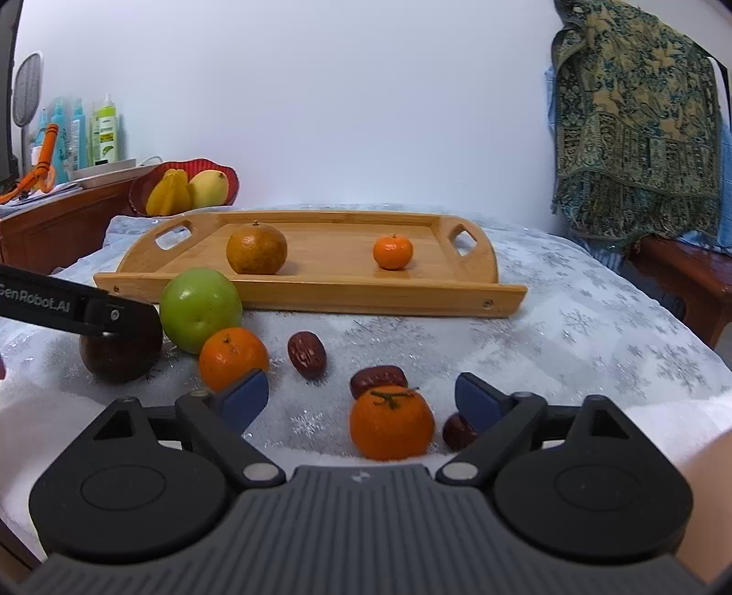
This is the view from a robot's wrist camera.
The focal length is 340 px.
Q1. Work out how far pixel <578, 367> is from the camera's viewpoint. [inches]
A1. 7.9 inches

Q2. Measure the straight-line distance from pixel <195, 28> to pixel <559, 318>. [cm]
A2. 97.5 centimeters

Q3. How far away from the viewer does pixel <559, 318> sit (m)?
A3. 0.257 meters

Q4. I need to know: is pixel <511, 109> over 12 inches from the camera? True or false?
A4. True

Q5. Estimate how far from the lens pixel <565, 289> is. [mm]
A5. 315 millimeters

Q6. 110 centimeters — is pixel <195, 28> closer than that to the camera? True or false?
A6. True

